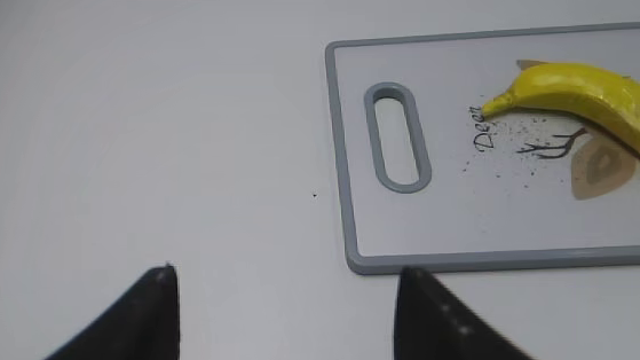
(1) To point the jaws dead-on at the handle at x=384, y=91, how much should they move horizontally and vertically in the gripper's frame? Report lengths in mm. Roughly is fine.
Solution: To center the handle at x=384, y=91 on the tool axis, the gripper moves 84 mm to the right and 37 mm down.
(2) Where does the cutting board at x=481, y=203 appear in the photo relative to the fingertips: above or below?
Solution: The cutting board at x=481, y=203 appears above the fingertips in the photo.
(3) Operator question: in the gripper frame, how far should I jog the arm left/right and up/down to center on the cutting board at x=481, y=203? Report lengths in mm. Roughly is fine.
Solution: The sideways and vertical offset from the gripper's axis to the cutting board at x=481, y=203 is 138 mm to the right and 92 mm down.
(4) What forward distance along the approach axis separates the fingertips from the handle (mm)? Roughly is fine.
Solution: Measured along the approach axis, the fingertips are short of the handle by 356 mm.
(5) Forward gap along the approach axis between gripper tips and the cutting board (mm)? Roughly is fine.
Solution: In the gripper's forward direction, the gap from the tips to the cutting board measures 255 mm.
